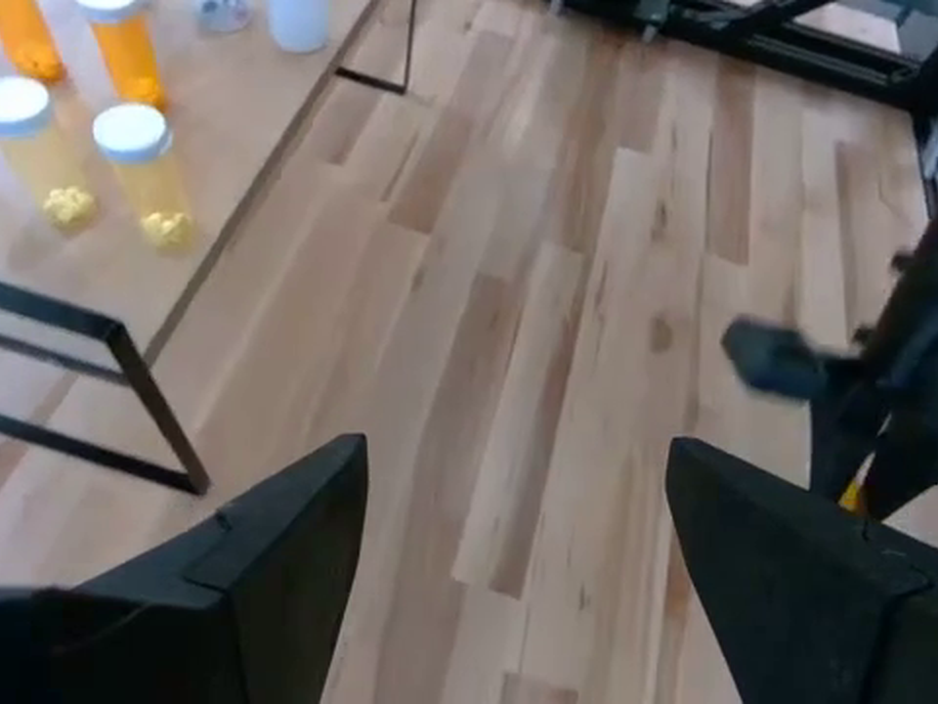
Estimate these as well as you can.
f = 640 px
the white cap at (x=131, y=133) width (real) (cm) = 2.6
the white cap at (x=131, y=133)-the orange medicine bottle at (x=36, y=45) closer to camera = white cap
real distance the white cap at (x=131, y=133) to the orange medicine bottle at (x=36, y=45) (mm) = 137
